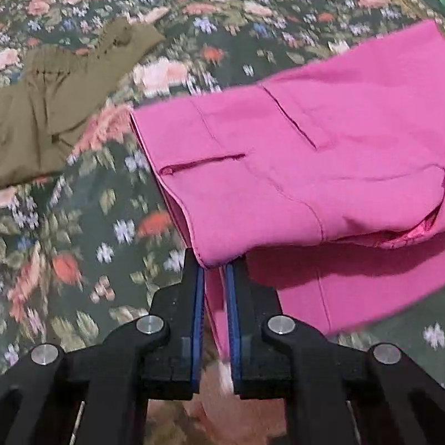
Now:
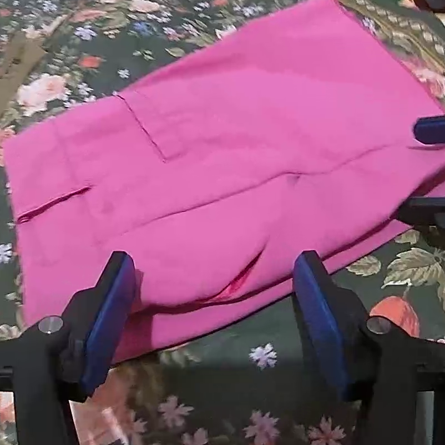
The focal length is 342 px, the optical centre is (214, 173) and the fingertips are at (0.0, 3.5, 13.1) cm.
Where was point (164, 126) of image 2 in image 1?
[308, 119]
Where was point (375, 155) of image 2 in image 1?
out of view
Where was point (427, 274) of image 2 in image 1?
out of view
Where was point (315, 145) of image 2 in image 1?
out of view
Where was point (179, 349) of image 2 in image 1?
[358, 332]
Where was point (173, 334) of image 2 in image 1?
[348, 315]
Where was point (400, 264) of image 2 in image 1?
out of view
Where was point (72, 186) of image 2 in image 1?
[221, 152]
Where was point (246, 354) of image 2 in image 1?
[420, 334]
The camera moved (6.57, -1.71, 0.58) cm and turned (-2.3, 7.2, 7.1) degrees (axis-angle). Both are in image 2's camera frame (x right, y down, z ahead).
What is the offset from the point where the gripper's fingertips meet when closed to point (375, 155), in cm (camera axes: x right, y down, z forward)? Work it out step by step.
Match in image 1: out of view, so can't triangulate
Depth ≈ 17.8 cm
Right of the camera ≈ 9.1 cm
Down from the camera ≈ -1.0 cm
From the fingertips = (right, down, depth) - fingertips = (9.1, -1.0, 17.8) - (0.0, 3.5, 13.1) = (9.1, -4.5, 4.7) cm
Would closing now pinch that exact spot? no
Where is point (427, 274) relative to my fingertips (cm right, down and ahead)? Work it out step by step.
Match in image 1: out of view, so can't triangulate
Depth ≈ 12.8 cm
Right of the camera ≈ 9.7 cm
Down from the camera ≈ 4.6 cm
From the fingertips = (right, down, depth) - fingertips = (9.7, 4.6, 12.8) - (0.0, 3.5, 13.1) = (9.7, 1.1, -0.3) cm
Would closing now pinch that exact spot? no
